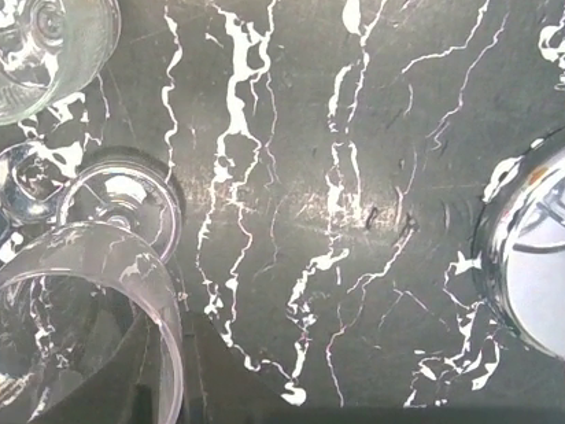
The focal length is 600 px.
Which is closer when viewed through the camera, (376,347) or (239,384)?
(239,384)

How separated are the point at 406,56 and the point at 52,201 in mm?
210

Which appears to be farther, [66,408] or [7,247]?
[7,247]

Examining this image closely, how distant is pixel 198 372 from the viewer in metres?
0.096

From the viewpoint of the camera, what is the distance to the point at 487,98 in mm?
336

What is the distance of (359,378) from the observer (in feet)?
1.279

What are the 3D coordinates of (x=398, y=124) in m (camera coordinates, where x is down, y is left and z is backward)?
(-0.047, -0.060, -0.338)

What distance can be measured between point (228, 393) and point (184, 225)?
267 millimetres

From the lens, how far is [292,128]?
1.098 ft

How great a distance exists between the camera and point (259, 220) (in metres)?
0.351

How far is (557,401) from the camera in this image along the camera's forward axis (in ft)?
1.319

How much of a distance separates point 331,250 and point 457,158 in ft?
0.277

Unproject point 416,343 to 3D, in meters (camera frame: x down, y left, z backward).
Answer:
(0.082, -0.081, -0.383)

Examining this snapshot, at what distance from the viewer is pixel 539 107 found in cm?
34.0

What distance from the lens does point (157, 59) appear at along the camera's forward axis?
1.041 ft

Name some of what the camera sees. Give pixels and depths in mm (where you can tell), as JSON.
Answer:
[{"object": "chrome rack", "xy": [558, 269], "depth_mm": 351}, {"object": "wine glass", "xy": [51, 324]}]

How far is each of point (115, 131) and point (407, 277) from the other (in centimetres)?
19.1

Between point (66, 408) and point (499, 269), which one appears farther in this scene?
point (499, 269)
